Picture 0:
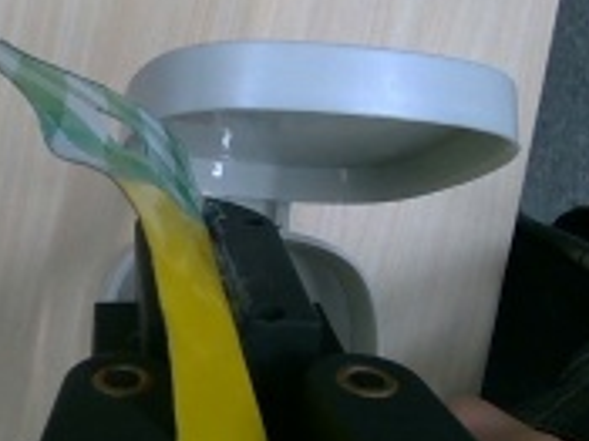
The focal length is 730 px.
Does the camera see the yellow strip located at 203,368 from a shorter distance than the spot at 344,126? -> Yep
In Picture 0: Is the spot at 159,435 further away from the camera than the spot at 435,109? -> Nope
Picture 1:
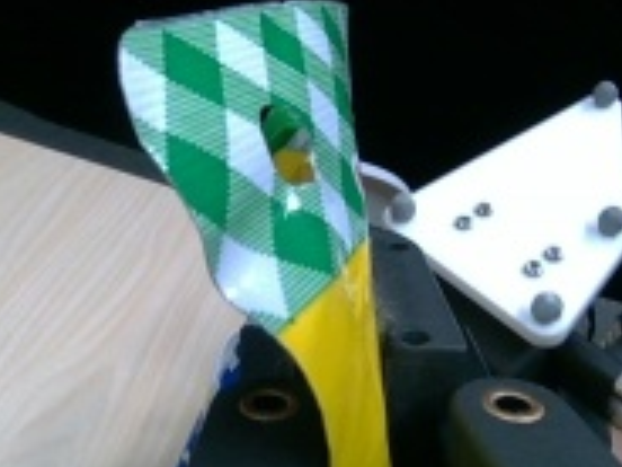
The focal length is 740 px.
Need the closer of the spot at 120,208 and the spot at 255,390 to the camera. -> The spot at 255,390
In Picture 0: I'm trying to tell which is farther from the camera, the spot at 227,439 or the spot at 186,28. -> The spot at 186,28
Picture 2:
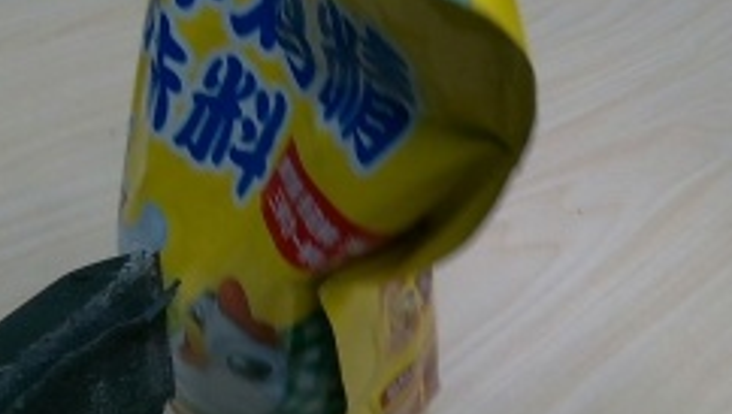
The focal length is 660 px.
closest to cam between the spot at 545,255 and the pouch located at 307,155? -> The pouch located at 307,155
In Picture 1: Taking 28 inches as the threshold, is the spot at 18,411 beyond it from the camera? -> Nope
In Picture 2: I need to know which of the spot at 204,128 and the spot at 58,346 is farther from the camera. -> The spot at 204,128
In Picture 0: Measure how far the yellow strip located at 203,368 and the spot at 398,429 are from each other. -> Roughly 0.8 inches
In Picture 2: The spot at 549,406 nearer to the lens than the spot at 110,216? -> Yep
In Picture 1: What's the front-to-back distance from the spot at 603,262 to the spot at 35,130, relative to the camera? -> Roughly 56.3 inches
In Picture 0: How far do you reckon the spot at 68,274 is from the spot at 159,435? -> Roughly 8.9 inches
